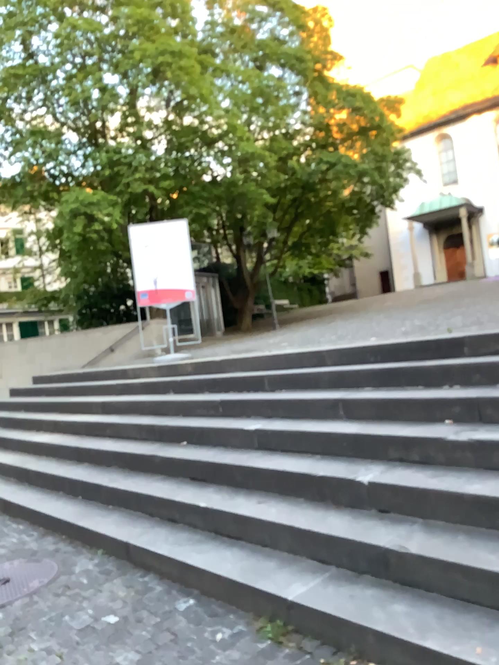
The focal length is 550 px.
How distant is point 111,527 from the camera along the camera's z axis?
3516 mm

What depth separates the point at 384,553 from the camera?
2.30m

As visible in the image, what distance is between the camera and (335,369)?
4.27 metres

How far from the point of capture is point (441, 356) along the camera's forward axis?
360cm

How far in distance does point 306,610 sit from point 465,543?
0.69 m

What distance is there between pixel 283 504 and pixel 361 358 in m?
1.50

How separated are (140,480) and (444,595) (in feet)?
8.00

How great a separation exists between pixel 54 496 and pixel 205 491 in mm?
1607

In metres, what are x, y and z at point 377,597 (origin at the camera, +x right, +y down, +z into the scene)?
(0.51, 1.08, 2.17)

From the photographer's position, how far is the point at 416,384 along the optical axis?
3535mm

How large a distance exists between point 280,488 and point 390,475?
68 centimetres

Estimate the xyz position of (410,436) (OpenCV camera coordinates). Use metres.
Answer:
(0.90, 0.62, 3.05)

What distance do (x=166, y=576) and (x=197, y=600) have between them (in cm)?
34

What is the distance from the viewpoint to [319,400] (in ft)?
13.1

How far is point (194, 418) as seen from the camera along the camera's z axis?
472 centimetres

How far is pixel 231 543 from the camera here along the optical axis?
2957 mm

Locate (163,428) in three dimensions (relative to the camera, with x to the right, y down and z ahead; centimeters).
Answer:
(-74, 90, 478)

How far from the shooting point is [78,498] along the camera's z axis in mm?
4258
